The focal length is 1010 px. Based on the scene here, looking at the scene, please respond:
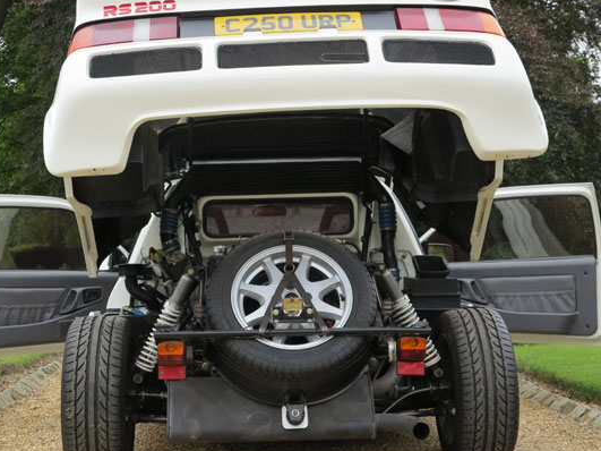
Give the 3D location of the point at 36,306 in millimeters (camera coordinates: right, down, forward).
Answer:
(-1747, 536, 6658)

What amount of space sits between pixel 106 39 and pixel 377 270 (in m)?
1.83

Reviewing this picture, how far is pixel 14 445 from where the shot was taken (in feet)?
20.6

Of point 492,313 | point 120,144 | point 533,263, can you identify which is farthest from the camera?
point 533,263

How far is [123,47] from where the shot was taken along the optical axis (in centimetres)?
448

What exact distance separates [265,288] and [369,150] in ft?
4.62

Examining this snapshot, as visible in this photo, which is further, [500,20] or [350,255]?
[500,20]

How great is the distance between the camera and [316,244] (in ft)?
16.2

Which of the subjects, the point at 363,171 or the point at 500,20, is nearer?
the point at 363,171

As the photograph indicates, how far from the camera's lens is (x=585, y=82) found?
16977mm

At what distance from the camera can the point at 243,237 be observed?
5.89m

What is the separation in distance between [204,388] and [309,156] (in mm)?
1645

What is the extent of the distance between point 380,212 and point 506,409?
1.32m

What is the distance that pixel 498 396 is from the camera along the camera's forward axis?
499 cm

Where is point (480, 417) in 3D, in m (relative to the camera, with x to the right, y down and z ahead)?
(0.88, 0.94, 5.00)

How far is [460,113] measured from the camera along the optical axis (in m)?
4.44

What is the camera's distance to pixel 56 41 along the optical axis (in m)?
16.2

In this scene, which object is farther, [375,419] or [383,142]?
[383,142]

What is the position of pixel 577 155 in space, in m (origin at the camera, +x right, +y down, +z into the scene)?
(4.52, -1.14, 16.52)

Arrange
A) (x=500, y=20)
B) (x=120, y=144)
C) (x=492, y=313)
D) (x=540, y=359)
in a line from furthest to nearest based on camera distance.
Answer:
(x=500, y=20), (x=540, y=359), (x=492, y=313), (x=120, y=144)

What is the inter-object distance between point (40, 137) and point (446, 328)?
1517 centimetres

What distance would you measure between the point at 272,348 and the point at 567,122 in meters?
12.0

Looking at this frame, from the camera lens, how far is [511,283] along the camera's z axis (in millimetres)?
6826
